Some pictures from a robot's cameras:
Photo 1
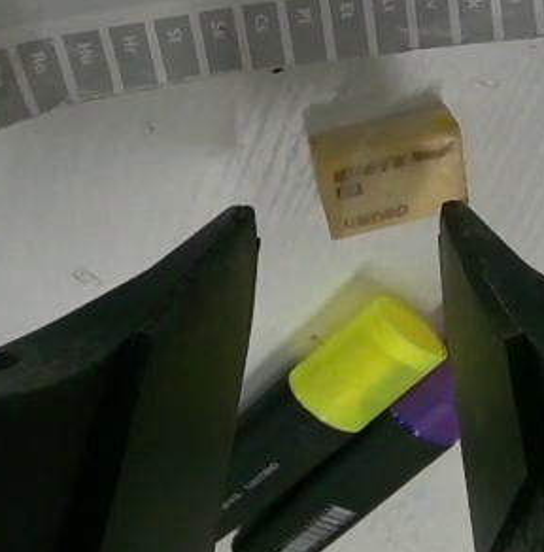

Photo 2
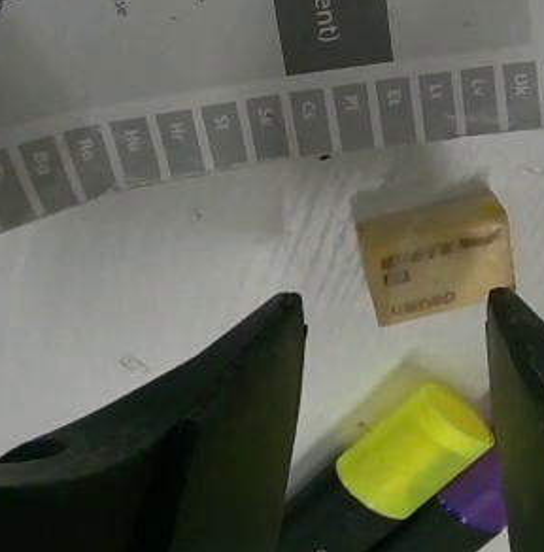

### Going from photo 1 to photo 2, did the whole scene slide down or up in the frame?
down

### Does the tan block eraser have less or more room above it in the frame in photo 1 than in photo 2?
less

